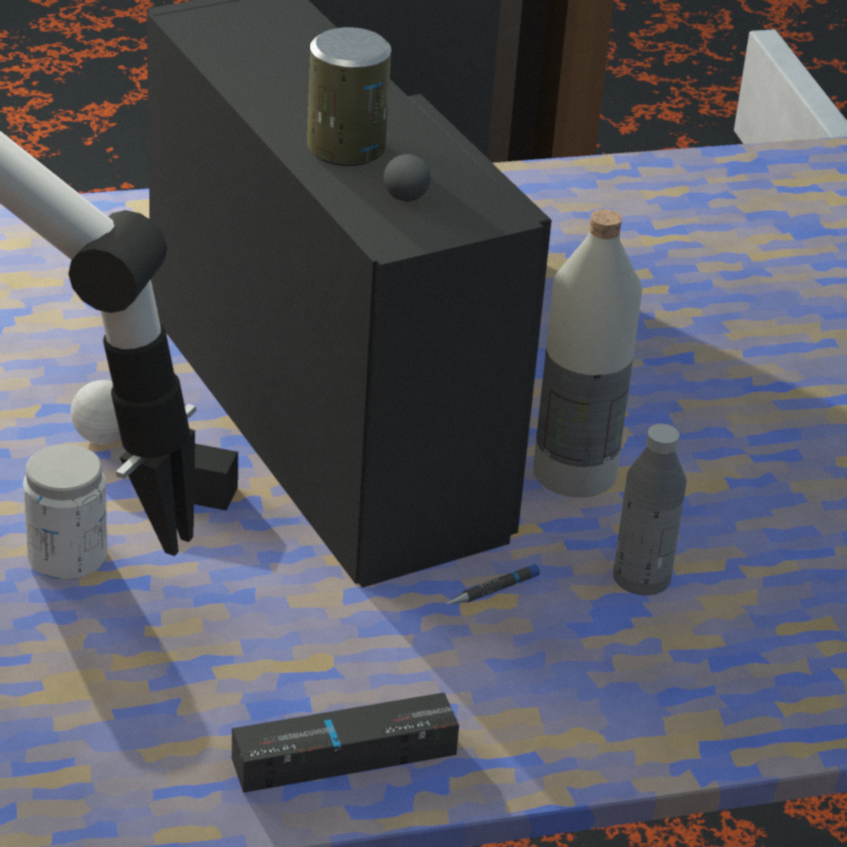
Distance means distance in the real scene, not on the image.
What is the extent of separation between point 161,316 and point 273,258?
37.2 cm

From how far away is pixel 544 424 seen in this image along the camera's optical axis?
237.0cm

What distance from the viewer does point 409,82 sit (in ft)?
8.574

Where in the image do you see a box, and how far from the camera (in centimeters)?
[344, 742], 203.3 centimeters

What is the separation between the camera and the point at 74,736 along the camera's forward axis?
207.3 centimetres

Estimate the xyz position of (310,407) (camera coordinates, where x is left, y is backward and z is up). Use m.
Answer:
(0.110, -2.257, 0.015)

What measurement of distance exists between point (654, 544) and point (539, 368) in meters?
0.396

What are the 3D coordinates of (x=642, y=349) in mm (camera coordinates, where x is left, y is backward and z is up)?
(-247, -2620, 84)

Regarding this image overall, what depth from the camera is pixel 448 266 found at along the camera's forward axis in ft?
6.817

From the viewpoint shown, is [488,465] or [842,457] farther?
[842,457]

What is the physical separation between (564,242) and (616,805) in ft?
3.048

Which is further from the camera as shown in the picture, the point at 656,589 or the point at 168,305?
the point at 168,305

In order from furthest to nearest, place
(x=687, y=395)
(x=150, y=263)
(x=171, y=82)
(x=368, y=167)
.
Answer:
(x=687, y=395), (x=171, y=82), (x=368, y=167), (x=150, y=263)

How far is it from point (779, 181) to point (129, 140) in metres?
1.993

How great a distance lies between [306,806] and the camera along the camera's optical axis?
2.020 metres

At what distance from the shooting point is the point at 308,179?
2150 mm

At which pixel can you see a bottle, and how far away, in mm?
(650, 515), 2216 mm

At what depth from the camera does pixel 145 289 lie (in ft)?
6.107

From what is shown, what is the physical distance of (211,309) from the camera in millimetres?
2440
